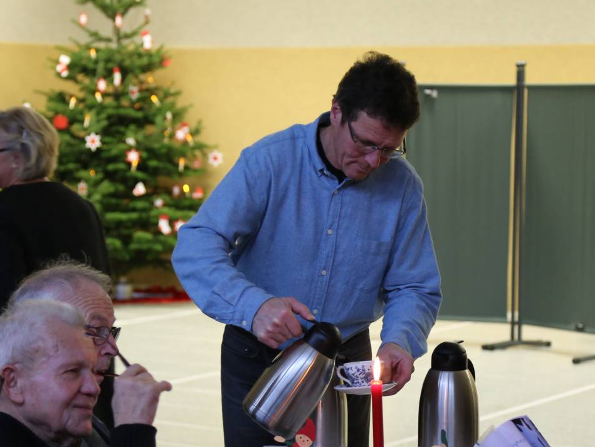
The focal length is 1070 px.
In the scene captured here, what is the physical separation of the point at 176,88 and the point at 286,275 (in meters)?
9.34

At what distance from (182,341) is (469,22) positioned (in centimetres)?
463

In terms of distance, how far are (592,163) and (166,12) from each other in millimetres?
5544

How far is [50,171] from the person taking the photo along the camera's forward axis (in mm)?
4040

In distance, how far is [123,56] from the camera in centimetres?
1124

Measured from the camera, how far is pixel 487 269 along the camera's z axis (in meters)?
9.09

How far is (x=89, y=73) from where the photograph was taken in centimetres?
1142

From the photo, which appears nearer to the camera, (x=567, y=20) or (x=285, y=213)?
(x=285, y=213)

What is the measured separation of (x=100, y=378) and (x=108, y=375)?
12 cm

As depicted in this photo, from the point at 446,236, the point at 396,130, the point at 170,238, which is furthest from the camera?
the point at 170,238

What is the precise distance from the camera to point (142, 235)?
1096cm

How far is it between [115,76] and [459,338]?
458 cm

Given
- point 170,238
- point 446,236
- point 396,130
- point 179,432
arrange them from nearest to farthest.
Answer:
point 396,130
point 179,432
point 446,236
point 170,238

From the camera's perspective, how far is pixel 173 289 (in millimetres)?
11959

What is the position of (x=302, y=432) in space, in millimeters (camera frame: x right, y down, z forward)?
(12, 522, 2659)

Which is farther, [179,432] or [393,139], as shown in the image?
[179,432]

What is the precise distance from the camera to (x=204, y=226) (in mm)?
2965

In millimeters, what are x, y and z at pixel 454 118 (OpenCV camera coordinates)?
(1355, -903, 9211)

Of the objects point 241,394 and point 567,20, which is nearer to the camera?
point 241,394

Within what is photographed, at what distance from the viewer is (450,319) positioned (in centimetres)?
919

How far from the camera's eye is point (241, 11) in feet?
38.9

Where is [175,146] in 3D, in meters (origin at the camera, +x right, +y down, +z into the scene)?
(-1.28, -0.80, 11.29)

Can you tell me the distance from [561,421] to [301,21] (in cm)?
660
